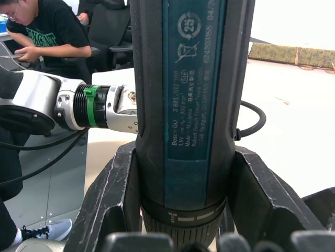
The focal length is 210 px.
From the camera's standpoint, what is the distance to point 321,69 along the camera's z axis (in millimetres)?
565

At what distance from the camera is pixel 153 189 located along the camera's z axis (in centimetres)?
7.4

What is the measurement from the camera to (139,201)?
0.244 feet

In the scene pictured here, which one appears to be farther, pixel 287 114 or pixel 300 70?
pixel 300 70

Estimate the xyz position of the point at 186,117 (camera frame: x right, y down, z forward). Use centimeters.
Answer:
(0.5, -0.2, 6.1)

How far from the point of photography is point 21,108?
21.8 centimetres

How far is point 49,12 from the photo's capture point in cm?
113.9

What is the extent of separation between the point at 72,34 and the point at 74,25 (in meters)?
0.059

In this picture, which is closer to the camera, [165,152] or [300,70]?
[165,152]

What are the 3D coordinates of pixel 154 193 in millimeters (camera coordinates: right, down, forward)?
(-5, 25, 74)

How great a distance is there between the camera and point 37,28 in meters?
1.198

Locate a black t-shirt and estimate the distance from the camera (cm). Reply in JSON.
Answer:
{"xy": [50, 34], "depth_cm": 120.2}

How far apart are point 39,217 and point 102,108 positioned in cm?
113.6

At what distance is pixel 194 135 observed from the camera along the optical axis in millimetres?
62

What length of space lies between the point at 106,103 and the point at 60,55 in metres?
1.171

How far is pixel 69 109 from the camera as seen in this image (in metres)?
0.239

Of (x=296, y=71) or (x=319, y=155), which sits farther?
(x=296, y=71)

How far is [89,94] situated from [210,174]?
208 mm
